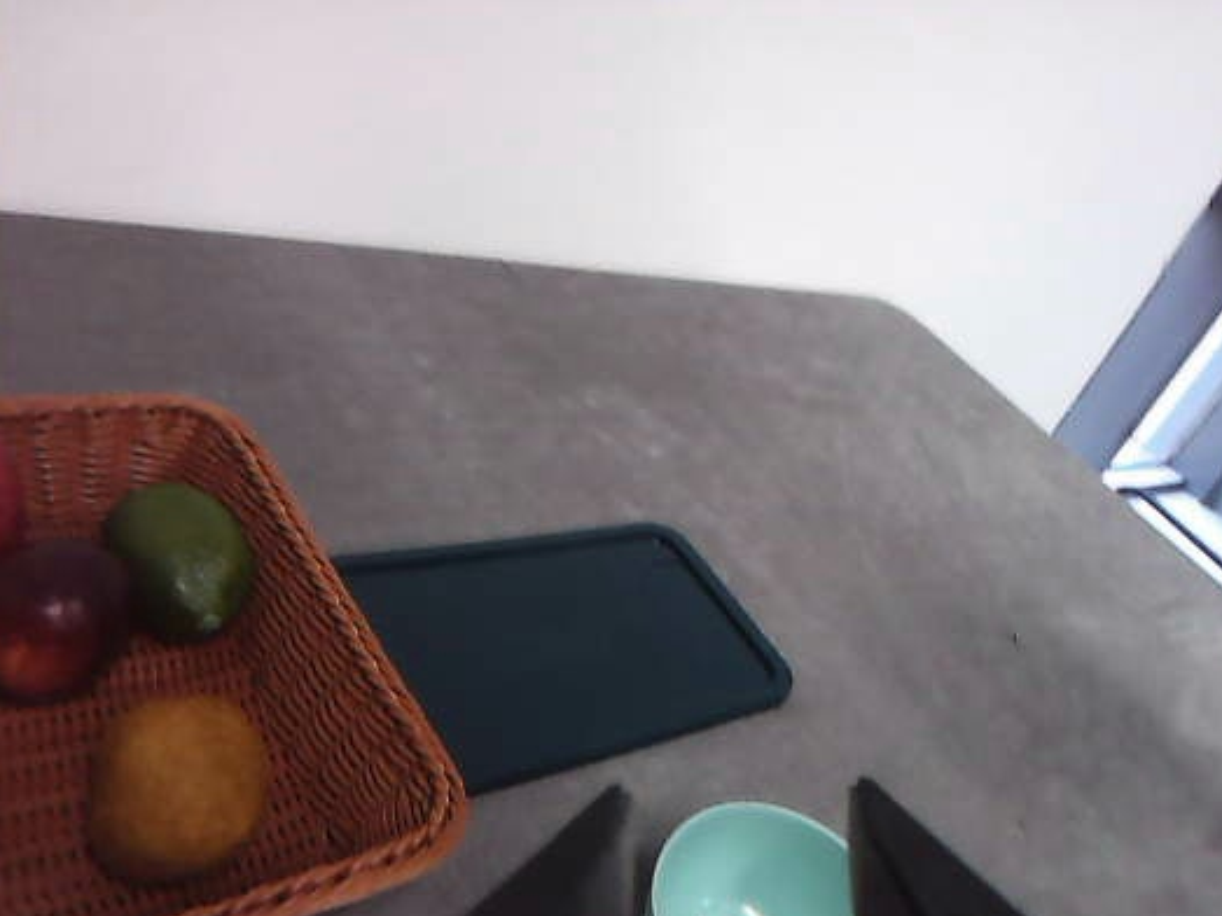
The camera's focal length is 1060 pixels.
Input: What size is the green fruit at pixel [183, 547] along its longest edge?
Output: 7.2cm.
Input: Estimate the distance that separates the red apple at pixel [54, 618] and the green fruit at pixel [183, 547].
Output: 6.3cm.
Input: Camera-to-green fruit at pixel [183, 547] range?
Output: 46.0cm.
